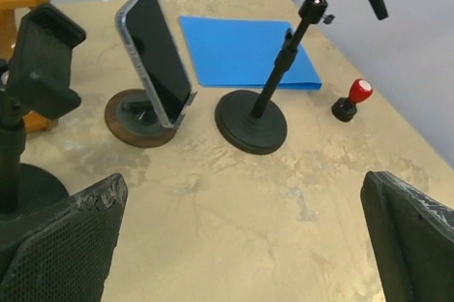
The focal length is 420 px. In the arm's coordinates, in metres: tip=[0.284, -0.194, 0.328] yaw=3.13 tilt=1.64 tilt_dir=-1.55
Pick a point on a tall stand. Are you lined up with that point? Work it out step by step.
Tall stand: pixel (284, 59)
Going straight down, the gripper lands: below the picture
Error right in the picture ≈ 0.099 m
Error up in the picture ≈ 0.337 m
Picture right, in the arm's axes = (cos(yaw), sin(yaw)) = (cos(3.13), sin(3.13)) = (-1.000, 0.012)
Picture up, in the arm's axes = (-sin(yaw), cos(yaw)) = (-0.012, -1.000)
Move = error right × picture right + error up × picture up = 0.099 × (-1.000, 0.012) + 0.337 × (-0.012, -1.000) = (-0.103, -0.336) m
Goal = tip + move = (0.284, -0.194) + (-0.103, -0.336) = (0.181, -0.530) m
Length of the move = √((-0.103)² + (-0.336)²) = 0.351 m
Lined up (within 0.02 m)? 0.351 ≥ 0.02, so no
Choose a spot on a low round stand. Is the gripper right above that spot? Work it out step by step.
Low round stand: pixel (134, 122)
Going straight down, the gripper lands: below the picture
Error right in the picture ≈ -0.050 m
Error up in the picture ≈ 0.276 m
Picture right, in the arm's axes = (cos(yaw), sin(yaw)) = (cos(3.13), sin(3.13)) = (-1.000, 0.012)
Picture up, in the arm's axes = (-sin(yaw), cos(yaw)) = (-0.012, -1.000)
Move = error right × picture right + error up × picture up = -0.050 × (-1.000, 0.012) + 0.276 × (-0.012, -1.000) = (0.047, -0.277) m
Goal = tip + move = (0.284, -0.194) + (0.047, -0.277) = (0.331, -0.471) m
Length of the move = √(0.047² + (-0.277)²) = 0.281 m
Lined up (within 0.02 m)? 0.281 ≥ 0.02, so no
